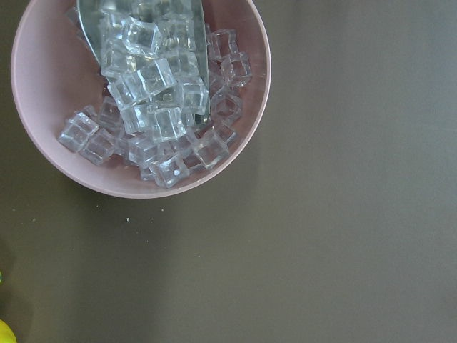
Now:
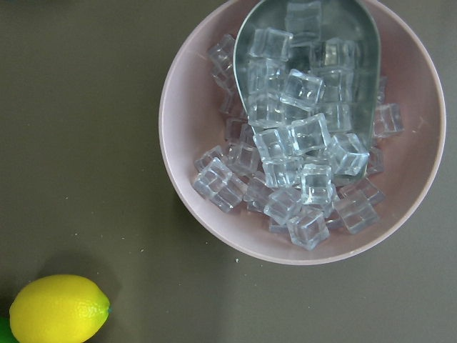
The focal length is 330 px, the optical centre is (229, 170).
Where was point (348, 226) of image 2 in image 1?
[206, 165]
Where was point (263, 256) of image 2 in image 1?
[119, 193]
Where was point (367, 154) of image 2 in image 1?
[207, 91]
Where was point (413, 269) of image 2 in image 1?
[290, 211]
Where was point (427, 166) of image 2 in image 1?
[261, 100]
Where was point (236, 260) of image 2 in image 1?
[127, 219]
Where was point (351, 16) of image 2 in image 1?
out of view
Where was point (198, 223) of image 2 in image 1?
[88, 187]
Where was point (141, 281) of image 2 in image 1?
[36, 250]
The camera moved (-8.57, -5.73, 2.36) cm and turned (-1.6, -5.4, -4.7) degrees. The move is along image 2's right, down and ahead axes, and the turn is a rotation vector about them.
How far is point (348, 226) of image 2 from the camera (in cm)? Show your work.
In image 1: (206, 165)
Lens distortion: small
With the camera's turn undone = (206, 165) rotated by (1.6, 5.4, 4.7) degrees = (238, 155)
Parallax in x = 238 - 348 = -110 px
Pixels from centre = 238 - 229 = 9 px
Depth = (focal length * move right - pixels from centre * move ahead) / parallax = (330 * (-8.57) - 9 * 2.36) / (-110) = (-2828.1 - 21.24) / (-110) = -2849.34 / (-110) = 25.9 cm
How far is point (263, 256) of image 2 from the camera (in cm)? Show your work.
In image 1: (119, 193)
Lens distortion: small
With the camera's turn undone = (119, 193) rotated by (1.6, 5.4, 4.7) degrees = (152, 176)
Parallax in x = 152 - 263 = -111 px
Pixels from centre = 152 - 229 = -77 px
Depth = (focal length * move right - pixels from centre * move ahead) / parallax = (330 * (-8.57) - (-77) * 2.36) / (-111) = (-2828.1 - (-181.72)) / (-111) = -2646.38 / (-111) = 23.8 cm
